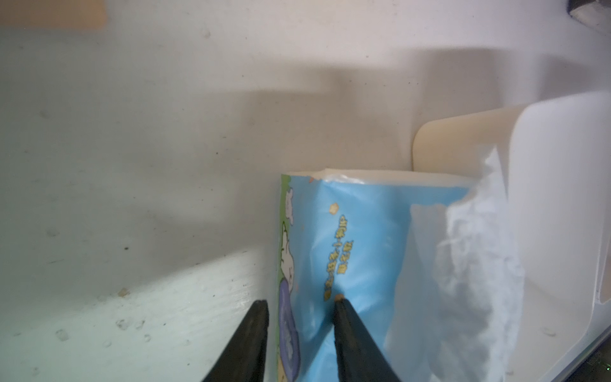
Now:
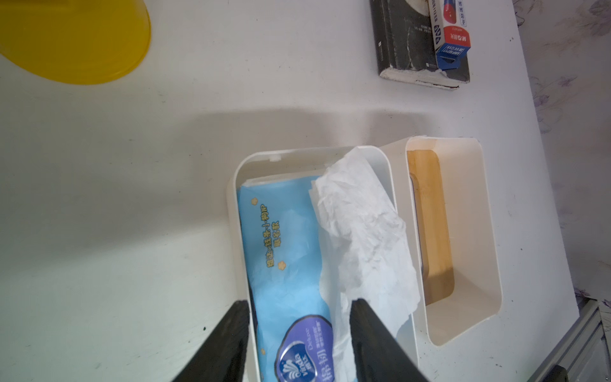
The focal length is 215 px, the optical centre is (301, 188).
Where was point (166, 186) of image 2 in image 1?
[390, 114]
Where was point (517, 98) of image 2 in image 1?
out of view
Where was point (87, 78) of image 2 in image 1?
out of view
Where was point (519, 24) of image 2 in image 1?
out of view
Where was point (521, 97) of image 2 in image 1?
out of view
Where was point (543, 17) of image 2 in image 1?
out of view
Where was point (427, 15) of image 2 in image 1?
out of view
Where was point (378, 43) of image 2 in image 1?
out of view
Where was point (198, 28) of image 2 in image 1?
out of view
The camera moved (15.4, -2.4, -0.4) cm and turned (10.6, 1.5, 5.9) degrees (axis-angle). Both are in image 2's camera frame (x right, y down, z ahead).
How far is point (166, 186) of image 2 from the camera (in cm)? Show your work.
Same point in image 1: (390, 114)
Lens distortion: small
With the camera's turn undone = (390, 114) rotated by (-10.6, -1.5, -5.9) degrees = (374, 149)
Disparity in x = 374 - 166 = 208 px
Pixels from centre = 374 - 301 = 73 px
Depth = (focal length × move right - pixels from centre × move ahead) / disparity = (215 × 15.4 - 73 × (-0.4)) / 208 = (3311 - (-29.2)) / 208 = 3340.2 / 208 = 16.1 cm
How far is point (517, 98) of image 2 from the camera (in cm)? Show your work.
Same point in image 1: out of view, so can't triangulate
Depth ≈ 39.6 cm
